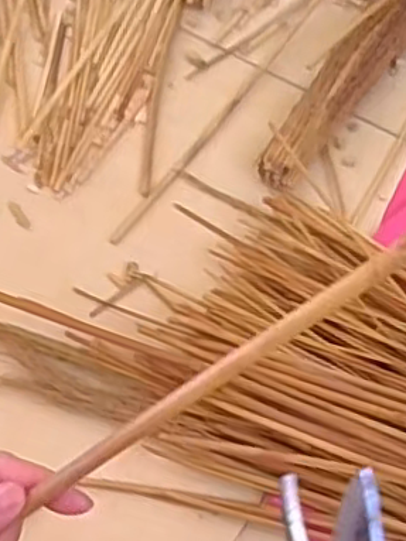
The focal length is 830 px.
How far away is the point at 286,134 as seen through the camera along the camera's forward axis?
2.954ft

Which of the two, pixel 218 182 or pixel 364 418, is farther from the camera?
pixel 218 182

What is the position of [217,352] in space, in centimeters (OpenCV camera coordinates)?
(1.4, 7.7, 78.0)

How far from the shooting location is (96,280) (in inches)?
35.61

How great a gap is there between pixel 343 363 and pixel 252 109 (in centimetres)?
34.3

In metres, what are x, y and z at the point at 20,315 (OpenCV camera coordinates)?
(-0.179, 0.047, 0.855)

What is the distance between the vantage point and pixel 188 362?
78.9cm

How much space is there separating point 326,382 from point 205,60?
0.457 m

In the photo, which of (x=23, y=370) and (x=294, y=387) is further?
(x=23, y=370)

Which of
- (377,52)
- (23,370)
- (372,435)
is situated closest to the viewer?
(372,435)

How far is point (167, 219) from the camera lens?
925mm

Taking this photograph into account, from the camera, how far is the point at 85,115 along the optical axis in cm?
100.3

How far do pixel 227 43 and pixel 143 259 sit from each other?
300mm

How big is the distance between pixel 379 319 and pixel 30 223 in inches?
15.83

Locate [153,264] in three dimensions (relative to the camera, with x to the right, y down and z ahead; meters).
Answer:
(-0.051, -0.004, 0.900)

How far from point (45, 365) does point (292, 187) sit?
316 millimetres

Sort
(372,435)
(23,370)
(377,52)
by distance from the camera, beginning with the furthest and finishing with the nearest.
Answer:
(377,52)
(23,370)
(372,435)

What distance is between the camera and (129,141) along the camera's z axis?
0.982 metres

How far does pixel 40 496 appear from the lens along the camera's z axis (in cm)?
36.3

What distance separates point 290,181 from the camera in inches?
35.56

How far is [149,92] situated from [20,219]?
0.690 ft

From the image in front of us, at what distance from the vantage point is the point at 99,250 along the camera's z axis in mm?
921
